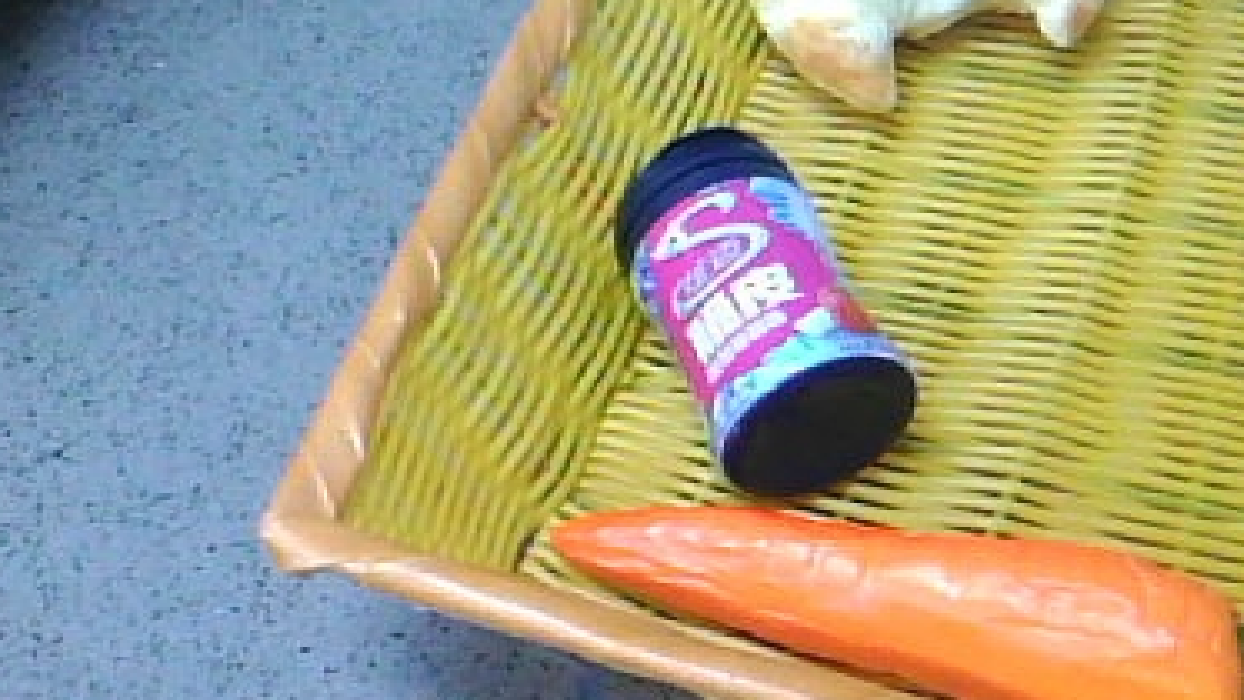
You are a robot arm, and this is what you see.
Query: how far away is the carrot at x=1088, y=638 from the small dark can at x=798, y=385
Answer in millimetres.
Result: 77 millimetres.
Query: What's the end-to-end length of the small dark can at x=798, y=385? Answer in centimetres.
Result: 8.8 centimetres.
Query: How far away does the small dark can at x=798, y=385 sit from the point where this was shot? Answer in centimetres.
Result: 34.7 centimetres.
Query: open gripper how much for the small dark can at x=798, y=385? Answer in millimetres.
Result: 41 millimetres.
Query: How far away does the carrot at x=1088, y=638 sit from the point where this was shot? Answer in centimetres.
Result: 31.6 centimetres.
